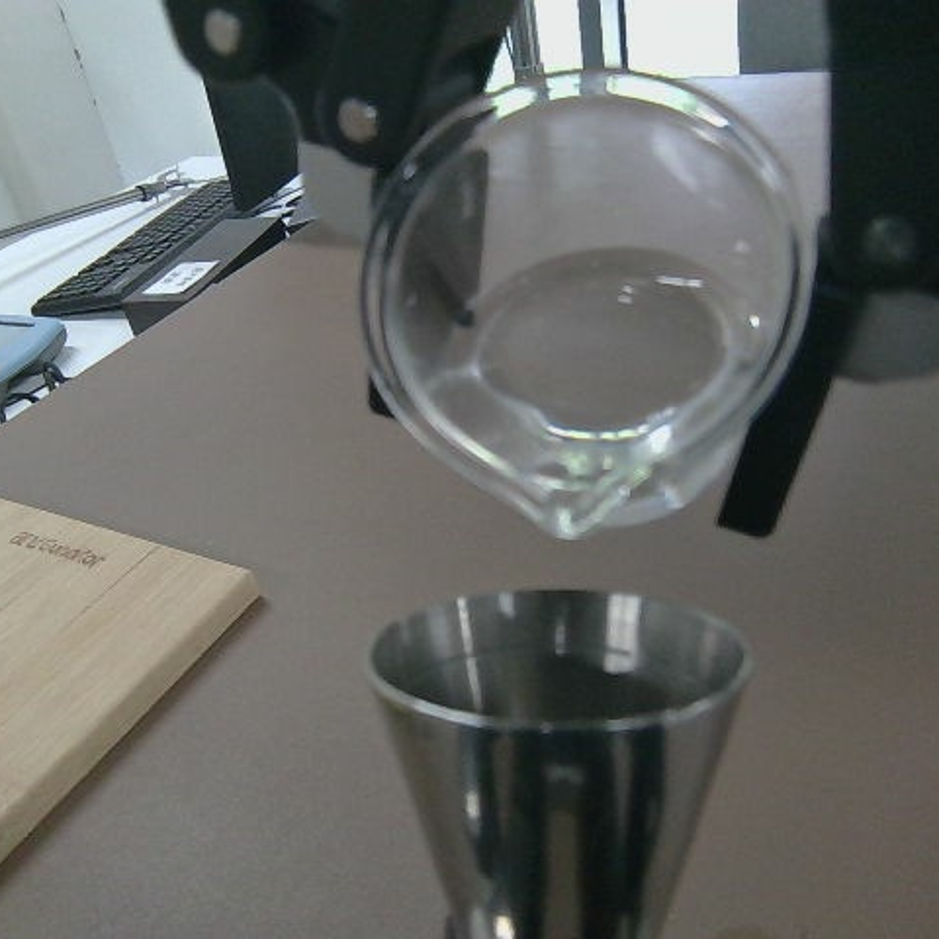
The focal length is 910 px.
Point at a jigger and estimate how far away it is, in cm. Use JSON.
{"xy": [501, 748], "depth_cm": 9.2}
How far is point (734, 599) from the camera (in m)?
0.409
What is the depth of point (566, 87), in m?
0.096
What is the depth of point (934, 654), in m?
0.367
